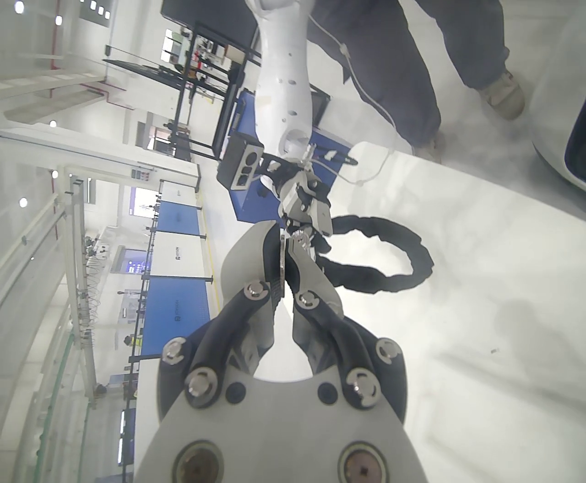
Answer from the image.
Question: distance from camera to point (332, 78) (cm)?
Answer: It's about 175.3cm away.

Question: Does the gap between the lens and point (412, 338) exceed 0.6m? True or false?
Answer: False.

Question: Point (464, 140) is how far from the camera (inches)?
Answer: Roughly 34.8in.

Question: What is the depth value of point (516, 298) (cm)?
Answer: I'd say 28.9cm.

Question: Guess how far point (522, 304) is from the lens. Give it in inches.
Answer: Point (522, 304) sits about 11.1in away.

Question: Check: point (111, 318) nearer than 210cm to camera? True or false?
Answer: False.

